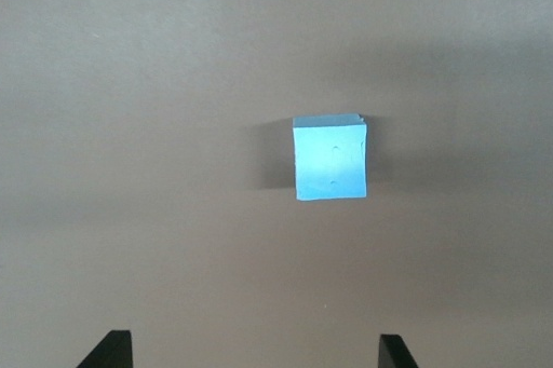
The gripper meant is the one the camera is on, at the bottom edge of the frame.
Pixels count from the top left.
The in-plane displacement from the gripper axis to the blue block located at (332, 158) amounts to 2.0 in to the right and 3.2 in up.
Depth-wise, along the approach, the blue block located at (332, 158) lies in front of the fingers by 7.2 in.
